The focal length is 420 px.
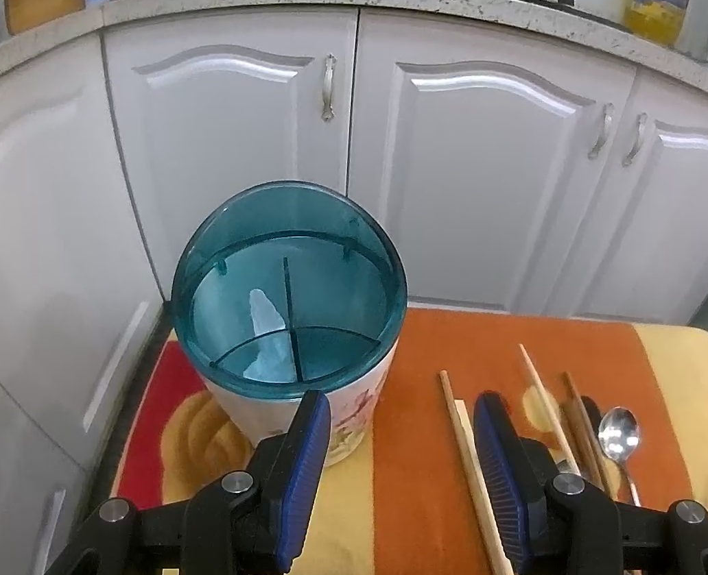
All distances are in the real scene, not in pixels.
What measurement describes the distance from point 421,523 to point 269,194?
220 millimetres

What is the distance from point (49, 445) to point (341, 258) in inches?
25.90

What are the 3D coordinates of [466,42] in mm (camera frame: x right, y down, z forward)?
(154, -360, 528)

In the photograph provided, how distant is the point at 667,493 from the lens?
0.229 m

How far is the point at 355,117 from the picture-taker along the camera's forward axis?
637 millimetres

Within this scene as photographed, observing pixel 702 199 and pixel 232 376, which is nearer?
pixel 232 376

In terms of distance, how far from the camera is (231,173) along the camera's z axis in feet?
2.395

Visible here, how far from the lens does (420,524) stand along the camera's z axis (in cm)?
23.3

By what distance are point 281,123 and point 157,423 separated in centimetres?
52.7

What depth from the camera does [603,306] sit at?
85.0cm

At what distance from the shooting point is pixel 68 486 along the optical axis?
1.915 ft

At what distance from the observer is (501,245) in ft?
2.536

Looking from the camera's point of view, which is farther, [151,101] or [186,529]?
[151,101]

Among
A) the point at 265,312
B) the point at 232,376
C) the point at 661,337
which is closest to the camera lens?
the point at 232,376

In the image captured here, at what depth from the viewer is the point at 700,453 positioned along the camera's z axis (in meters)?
0.249

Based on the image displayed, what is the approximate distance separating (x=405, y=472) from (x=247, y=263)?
0.168 metres

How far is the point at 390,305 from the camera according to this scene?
21.2 cm

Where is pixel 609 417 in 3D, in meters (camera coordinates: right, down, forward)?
(0.191, 0.097, 0.266)

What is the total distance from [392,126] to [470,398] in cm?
48.1

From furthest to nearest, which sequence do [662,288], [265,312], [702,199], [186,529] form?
1. [662,288]
2. [702,199]
3. [265,312]
4. [186,529]

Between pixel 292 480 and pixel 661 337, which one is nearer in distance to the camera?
pixel 292 480

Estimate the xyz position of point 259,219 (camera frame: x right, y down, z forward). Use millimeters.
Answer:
(-56, -40, 244)

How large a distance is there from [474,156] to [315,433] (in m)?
0.645
